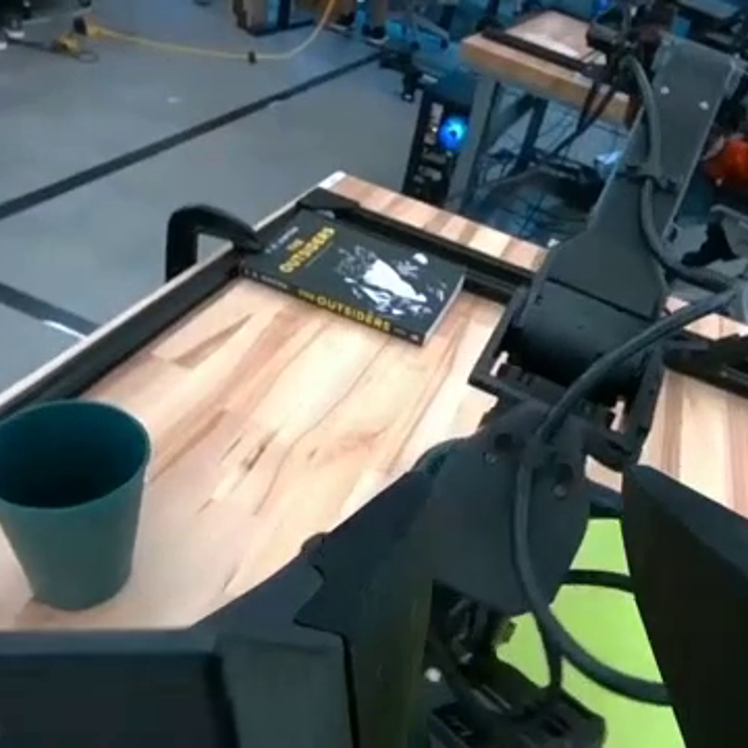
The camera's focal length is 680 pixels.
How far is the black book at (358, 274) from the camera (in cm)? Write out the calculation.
Actual size ≈ 21.0 cm
Edges: (271, 242), (448, 308)
Apparent size = √((448 - 271)² + (308 - 242)²) = 189 px
Distance = focal length × actual size / apparent size = 680 × 21.0 / 189 = 75.6 cm
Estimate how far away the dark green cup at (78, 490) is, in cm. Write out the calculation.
Actual size ≈ 11.4 cm
Edges: (35, 406), (124, 580)
Apparent size = √((124 - 35)² + (580 - 406)²) = 195 px
Distance = focal length × actual size / apparent size = 680 × 11.4 / 195 = 39.8 cm
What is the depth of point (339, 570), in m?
0.071
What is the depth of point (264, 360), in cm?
61.3
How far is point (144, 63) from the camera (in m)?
3.405
